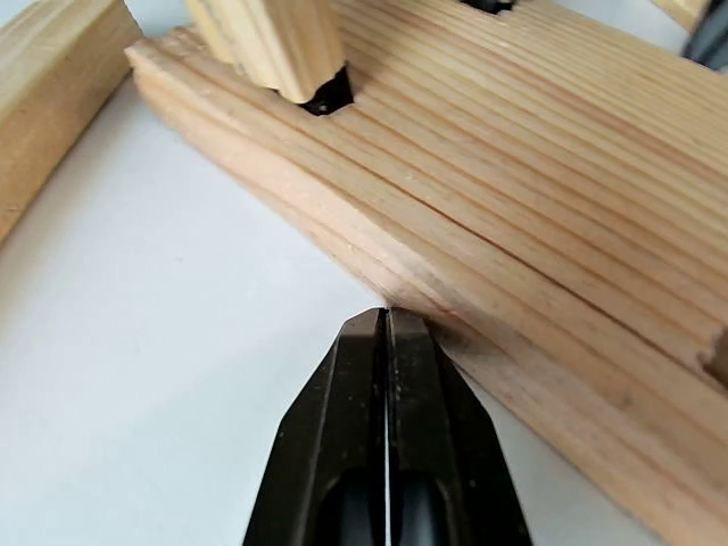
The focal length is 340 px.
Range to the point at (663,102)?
107mm.

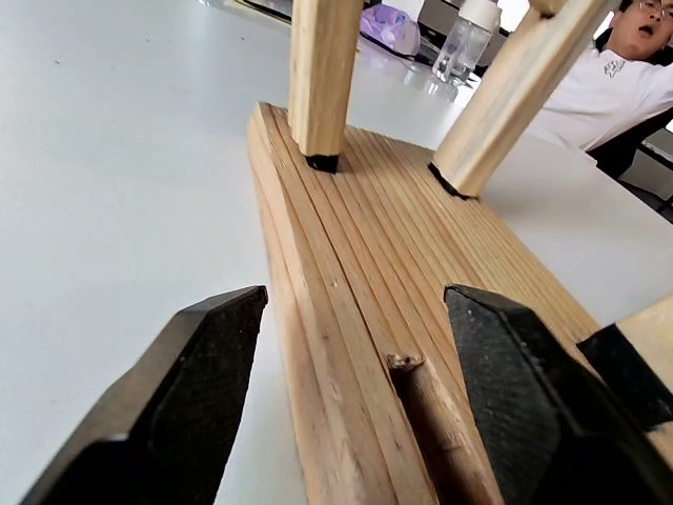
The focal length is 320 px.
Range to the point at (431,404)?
102mm.

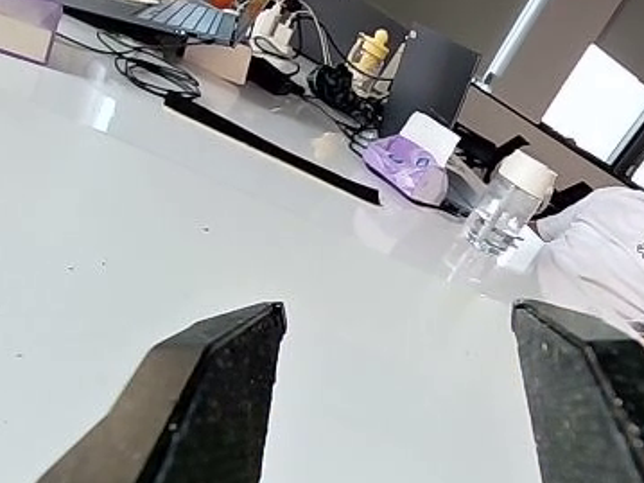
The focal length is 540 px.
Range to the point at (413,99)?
996mm.

